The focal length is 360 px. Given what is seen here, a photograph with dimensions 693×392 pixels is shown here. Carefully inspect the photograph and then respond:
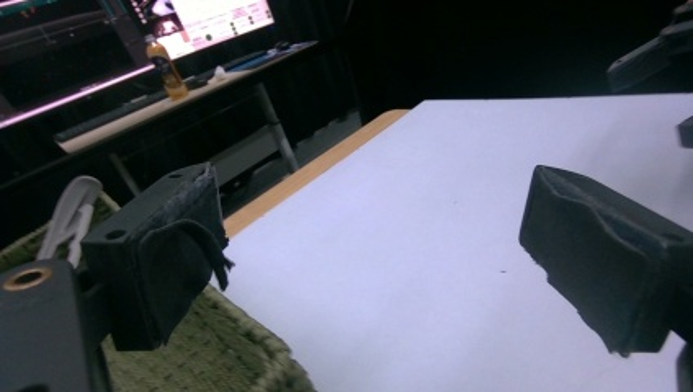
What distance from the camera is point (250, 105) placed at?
1848mm

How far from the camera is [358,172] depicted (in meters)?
0.525

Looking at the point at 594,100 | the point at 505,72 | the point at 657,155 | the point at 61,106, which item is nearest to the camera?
the point at 657,155

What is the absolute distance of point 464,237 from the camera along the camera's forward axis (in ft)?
1.114

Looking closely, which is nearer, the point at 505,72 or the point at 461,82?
the point at 505,72

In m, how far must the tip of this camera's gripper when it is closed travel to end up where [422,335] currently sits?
0.189

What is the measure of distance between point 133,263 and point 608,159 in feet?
1.488

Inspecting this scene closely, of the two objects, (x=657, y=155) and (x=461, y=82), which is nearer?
(x=657, y=155)

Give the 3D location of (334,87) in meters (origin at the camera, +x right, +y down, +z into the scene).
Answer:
(-0.090, -0.791, 2.572)

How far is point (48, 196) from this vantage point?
4.384ft

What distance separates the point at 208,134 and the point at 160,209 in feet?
5.901

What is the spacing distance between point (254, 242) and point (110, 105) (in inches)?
54.64

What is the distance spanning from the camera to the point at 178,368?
0.973ft

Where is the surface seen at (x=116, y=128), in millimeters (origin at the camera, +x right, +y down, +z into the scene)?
(-686, -204, 1052)

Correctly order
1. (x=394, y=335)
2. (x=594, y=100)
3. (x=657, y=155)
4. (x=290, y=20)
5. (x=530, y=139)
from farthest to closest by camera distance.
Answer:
(x=290, y=20), (x=594, y=100), (x=530, y=139), (x=657, y=155), (x=394, y=335)

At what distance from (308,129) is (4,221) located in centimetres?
166.7

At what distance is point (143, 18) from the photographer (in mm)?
1446

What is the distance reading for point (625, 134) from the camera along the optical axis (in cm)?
41.0

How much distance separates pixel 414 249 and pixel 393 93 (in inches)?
41.77

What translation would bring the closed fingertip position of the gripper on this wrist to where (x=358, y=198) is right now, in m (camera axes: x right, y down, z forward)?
(0.006, 0.001, 0.350)

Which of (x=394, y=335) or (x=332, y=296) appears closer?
(x=394, y=335)

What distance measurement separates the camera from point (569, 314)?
0.244 metres

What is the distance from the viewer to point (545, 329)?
24.0 cm

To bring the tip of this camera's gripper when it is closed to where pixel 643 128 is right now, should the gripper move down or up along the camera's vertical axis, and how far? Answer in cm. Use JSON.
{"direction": "up", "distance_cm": 8.1}

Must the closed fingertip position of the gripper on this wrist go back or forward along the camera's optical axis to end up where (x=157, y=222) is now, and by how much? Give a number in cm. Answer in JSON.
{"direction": "back", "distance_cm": 3.9}

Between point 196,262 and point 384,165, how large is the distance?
1.468ft

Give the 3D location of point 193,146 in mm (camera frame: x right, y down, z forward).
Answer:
(-729, -239, 1686)
